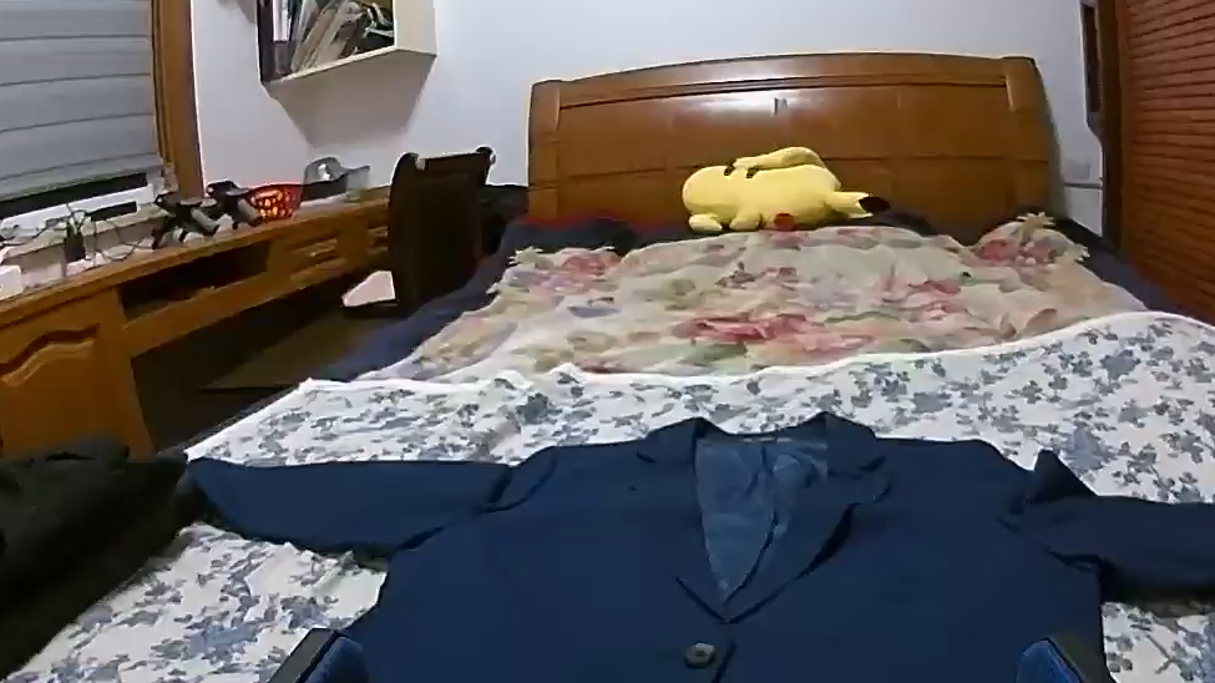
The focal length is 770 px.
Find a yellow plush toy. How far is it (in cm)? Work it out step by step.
Location: (771, 190)
Endpoints: (684, 203), (838, 181)
Apparent span = √((838 − 684)² + (203 − 181)²) = 156 px
True span ≈ 37.8 cm
Distance = focal length × true span ÷ apparent span = 770 × 37.8 ÷ 156 = 186.6 cm
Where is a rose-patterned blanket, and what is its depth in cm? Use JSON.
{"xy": [715, 330], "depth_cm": 117.5}
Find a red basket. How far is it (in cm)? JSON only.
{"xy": [273, 201], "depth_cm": 179.8}
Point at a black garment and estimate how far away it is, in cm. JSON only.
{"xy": [79, 516], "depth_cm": 45.8}
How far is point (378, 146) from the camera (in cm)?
220.8
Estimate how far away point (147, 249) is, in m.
1.486
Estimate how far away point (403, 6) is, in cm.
186.7
